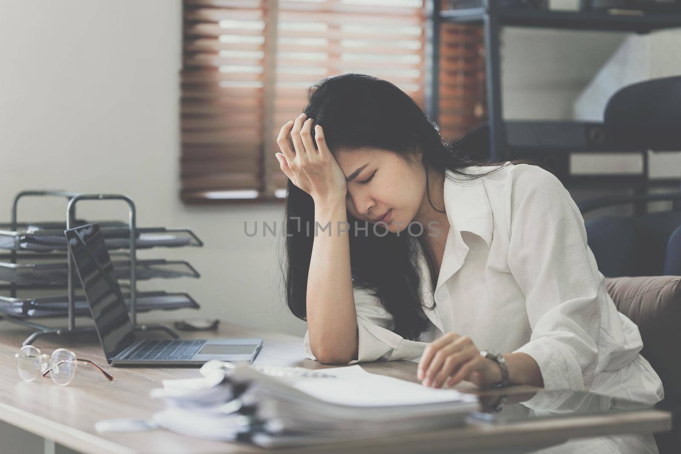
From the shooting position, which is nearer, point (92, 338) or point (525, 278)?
point (525, 278)

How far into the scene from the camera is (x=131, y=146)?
6.13 feet

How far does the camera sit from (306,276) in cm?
140

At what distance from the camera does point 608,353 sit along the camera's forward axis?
110 centimetres

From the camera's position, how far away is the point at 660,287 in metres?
1.31

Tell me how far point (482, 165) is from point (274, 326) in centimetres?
93

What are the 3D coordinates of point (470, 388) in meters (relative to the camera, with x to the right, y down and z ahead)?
(0.16, 0.20, 0.91)

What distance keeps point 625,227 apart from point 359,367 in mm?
939

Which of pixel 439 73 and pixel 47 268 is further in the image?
pixel 439 73

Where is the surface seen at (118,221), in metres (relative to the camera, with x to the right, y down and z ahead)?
(-0.53, -0.01, 1.74)

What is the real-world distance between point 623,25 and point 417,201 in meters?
1.41

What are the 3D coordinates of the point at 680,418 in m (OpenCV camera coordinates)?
(0.54, 0.30, 1.15)

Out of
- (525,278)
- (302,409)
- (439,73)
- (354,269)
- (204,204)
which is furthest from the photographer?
(439,73)

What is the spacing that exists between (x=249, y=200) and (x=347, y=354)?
0.89 m

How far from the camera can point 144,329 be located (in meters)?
1.55

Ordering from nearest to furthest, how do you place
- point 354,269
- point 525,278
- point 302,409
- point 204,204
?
1. point 302,409
2. point 525,278
3. point 354,269
4. point 204,204

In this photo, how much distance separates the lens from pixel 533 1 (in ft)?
7.40

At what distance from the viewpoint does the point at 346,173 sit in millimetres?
1260

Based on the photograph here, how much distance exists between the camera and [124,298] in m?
1.56

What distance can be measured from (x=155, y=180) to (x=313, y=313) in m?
0.83

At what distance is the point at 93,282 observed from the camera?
1272 millimetres

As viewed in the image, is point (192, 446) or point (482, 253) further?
point (482, 253)

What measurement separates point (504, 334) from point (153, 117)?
1131 mm
